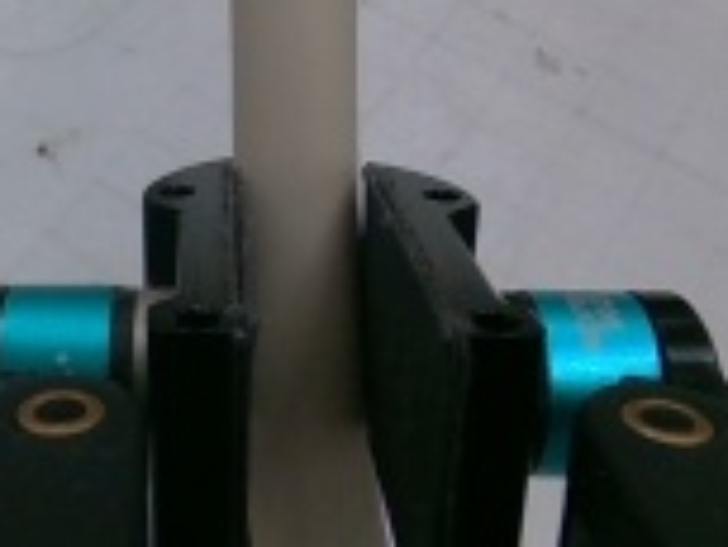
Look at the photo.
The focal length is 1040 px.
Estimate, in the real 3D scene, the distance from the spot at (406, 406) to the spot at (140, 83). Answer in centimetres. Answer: Best guess: 21.4 cm.
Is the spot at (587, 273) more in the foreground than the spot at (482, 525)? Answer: No
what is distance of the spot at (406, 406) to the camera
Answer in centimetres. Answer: Estimated at 9.0 cm.
